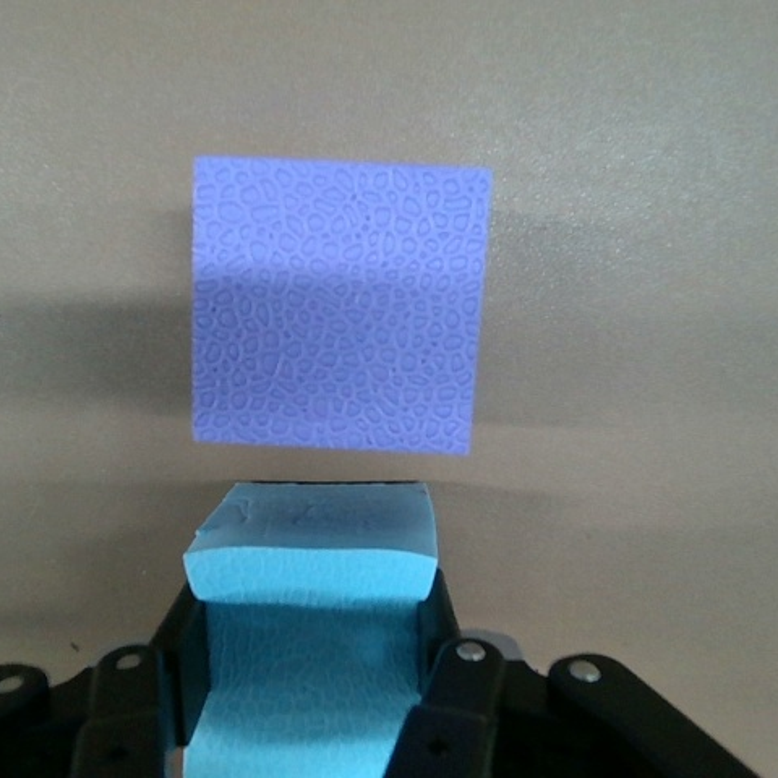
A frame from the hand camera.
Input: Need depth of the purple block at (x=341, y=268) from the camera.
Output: 0.132 meters
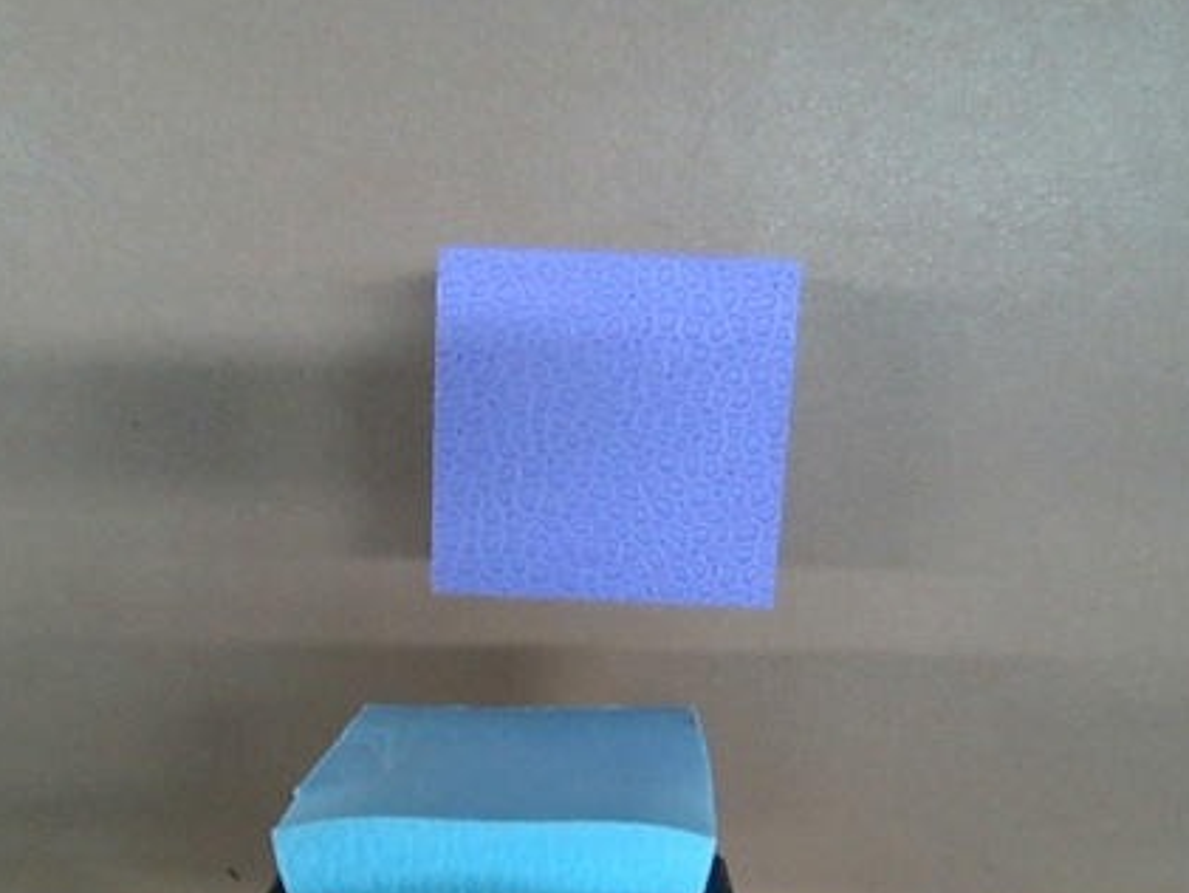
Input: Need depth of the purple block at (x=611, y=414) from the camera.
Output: 0.178 meters
